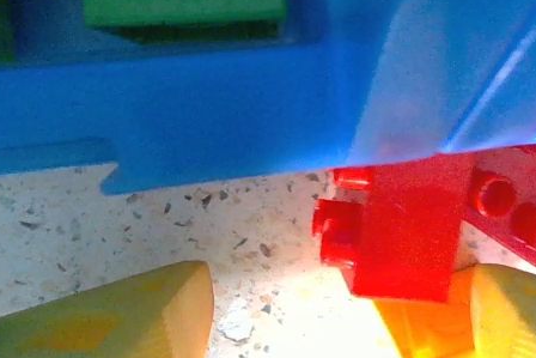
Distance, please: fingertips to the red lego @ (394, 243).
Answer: roughly 16 millimetres
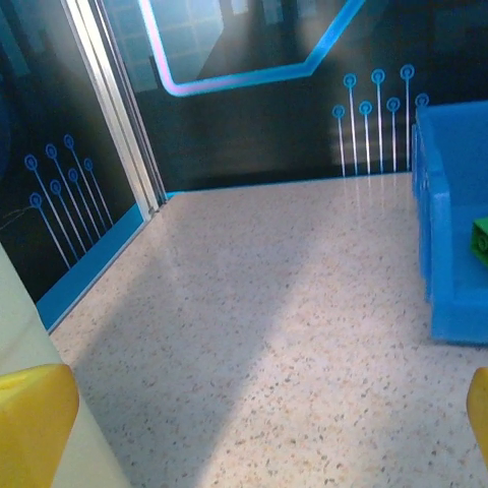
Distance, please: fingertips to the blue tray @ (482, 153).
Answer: roughly 382 millimetres
